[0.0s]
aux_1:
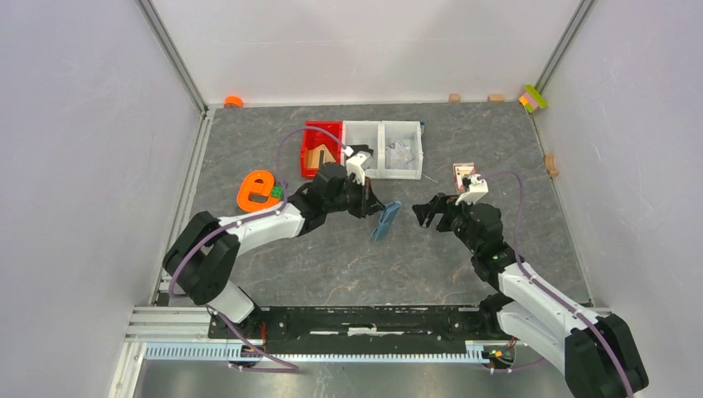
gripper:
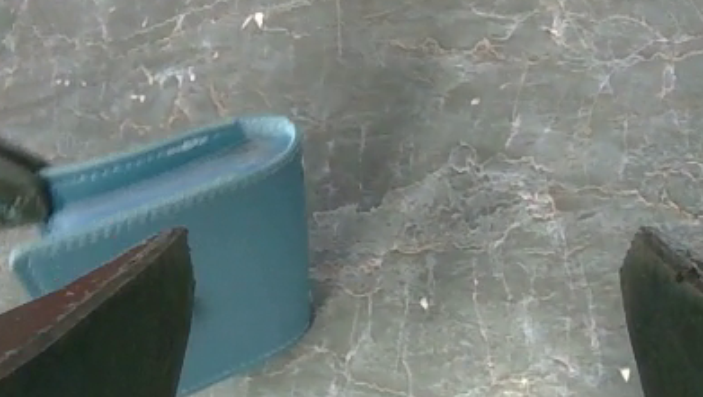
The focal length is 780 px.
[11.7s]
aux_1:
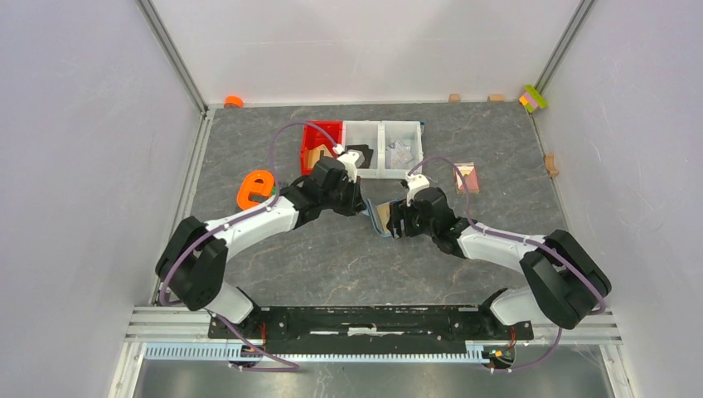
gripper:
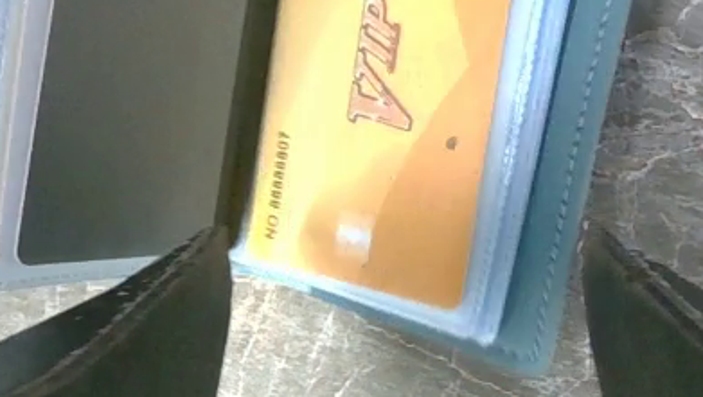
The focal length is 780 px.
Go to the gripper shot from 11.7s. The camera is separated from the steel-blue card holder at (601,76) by fifteen centimetres.
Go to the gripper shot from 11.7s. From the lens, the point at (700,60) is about sixteen centimetres away.
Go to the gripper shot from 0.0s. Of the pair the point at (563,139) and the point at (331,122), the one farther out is the point at (331,122).
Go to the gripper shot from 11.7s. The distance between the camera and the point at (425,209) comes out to sixteen centimetres.
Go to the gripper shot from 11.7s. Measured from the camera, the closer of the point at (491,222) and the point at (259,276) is the point at (491,222).
